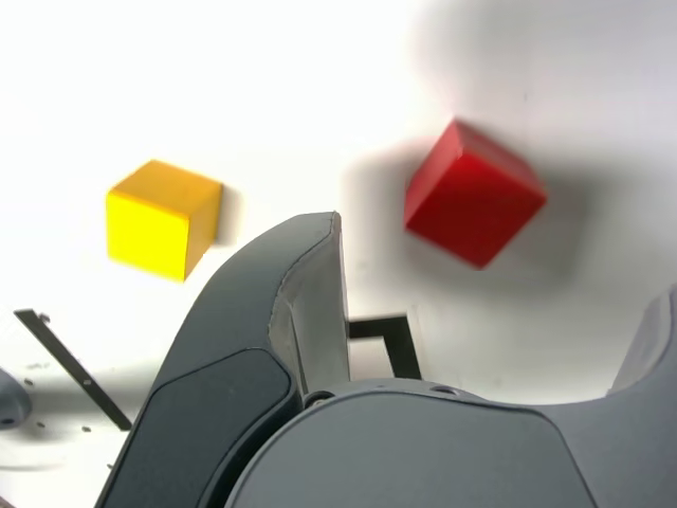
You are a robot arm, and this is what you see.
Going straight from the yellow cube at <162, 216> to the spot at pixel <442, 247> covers 0.124 m.
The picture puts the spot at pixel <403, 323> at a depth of 0.252 m.
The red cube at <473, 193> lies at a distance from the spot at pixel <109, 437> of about 0.411 m.
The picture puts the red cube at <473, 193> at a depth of 0.157 m.
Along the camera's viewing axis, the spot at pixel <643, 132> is 0.171 m out.
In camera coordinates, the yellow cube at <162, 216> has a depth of 0.185 m.
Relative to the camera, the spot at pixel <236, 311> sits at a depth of 0.086 m.
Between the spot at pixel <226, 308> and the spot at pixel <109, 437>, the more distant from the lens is the spot at pixel <109, 437>.
